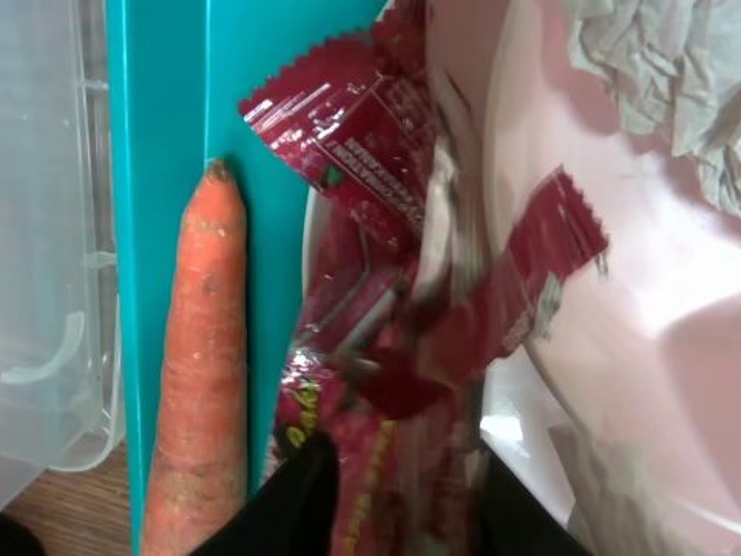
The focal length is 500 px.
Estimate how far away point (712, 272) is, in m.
0.108
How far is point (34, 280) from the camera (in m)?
0.147
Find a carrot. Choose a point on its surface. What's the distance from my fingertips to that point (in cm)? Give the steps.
Where the fingertips would meet: pixel (392, 457), depth ≈ 9.5 cm
Carrot: pixel (196, 488), depth ≈ 13.4 cm
Ahead = object depth - fingertip depth = 13.4 - 9.5 = 3.9 cm
Right of the fingertips ≈ -5.3 cm
Down from the fingertips ≈ 2.2 cm
Straight-line distance = sqrt(ahead^2 + right^2 + down^2) = sqrt(3.9^2 + (-5.3)^2 + 2.2^2) = 6.9 cm
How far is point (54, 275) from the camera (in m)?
0.145
